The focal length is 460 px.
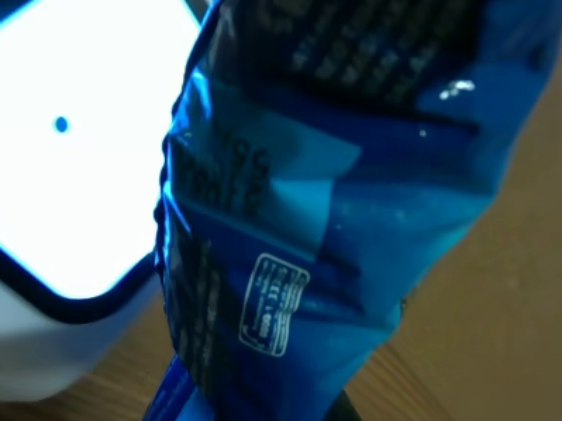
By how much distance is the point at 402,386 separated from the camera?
39.5cm

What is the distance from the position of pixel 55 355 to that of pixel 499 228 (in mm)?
232

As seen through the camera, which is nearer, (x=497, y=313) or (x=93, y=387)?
(x=93, y=387)

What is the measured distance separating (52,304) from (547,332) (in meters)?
0.34

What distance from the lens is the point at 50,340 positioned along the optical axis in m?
0.11

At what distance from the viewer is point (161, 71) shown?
0.12 metres

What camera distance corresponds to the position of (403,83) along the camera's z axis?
5.3 centimetres

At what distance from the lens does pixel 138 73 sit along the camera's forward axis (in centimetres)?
11.4

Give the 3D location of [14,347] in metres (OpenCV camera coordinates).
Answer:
(-0.064, 0.033, 0.106)

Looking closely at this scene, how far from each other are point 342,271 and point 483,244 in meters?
0.24

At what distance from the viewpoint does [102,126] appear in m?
0.11

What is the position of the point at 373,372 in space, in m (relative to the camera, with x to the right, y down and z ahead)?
(0.073, 0.128, 0.359)

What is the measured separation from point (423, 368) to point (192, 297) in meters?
0.42

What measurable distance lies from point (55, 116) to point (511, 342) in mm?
368

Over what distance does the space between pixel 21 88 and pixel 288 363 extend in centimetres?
8.2

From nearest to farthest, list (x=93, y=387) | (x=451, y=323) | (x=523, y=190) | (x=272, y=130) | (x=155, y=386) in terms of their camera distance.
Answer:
(x=272, y=130) < (x=93, y=387) < (x=155, y=386) < (x=523, y=190) < (x=451, y=323)

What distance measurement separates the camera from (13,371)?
4.40 inches

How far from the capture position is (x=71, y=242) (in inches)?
4.27

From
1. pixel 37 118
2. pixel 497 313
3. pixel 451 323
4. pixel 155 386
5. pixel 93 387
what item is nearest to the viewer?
pixel 37 118

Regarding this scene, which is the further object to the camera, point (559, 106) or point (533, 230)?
point (533, 230)

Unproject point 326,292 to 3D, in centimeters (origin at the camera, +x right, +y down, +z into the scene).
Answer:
(0.6, 1.1, 6.0)

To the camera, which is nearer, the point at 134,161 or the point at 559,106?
the point at 134,161

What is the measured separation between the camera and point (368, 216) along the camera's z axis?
0.06 m
